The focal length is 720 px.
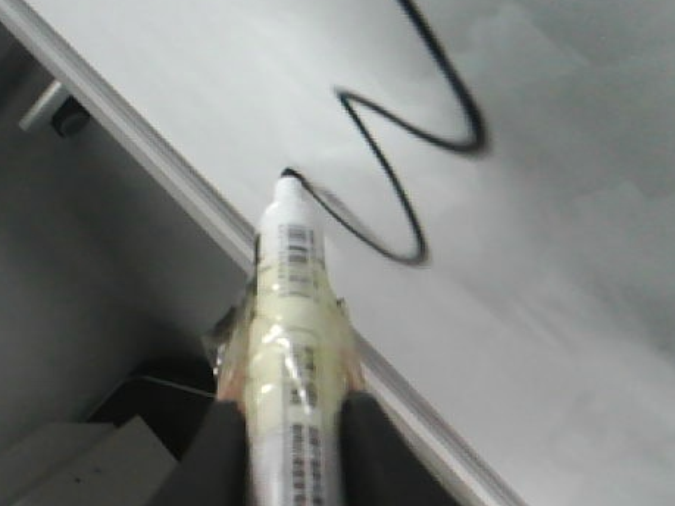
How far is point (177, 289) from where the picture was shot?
1.111 m

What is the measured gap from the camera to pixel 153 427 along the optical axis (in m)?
0.939

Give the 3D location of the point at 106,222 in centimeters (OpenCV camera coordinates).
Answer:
(-37.3, -4.9, 114.7)

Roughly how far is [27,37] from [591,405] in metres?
0.212

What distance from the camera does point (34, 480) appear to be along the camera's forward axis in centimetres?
79.1

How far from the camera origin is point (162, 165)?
0.745 feet

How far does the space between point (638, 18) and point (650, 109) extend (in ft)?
0.040

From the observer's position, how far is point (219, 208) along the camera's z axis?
21.9 cm

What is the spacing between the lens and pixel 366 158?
5.75 inches

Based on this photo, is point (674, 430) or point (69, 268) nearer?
point (674, 430)

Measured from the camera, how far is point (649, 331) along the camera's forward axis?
0.389 ft

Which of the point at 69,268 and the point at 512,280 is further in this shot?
the point at 69,268

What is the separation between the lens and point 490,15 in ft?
0.336

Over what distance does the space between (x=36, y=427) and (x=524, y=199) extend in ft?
3.888

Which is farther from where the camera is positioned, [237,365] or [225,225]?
[225,225]

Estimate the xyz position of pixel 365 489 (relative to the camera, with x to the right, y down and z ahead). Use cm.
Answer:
(0.3, 2.9, 8.9)
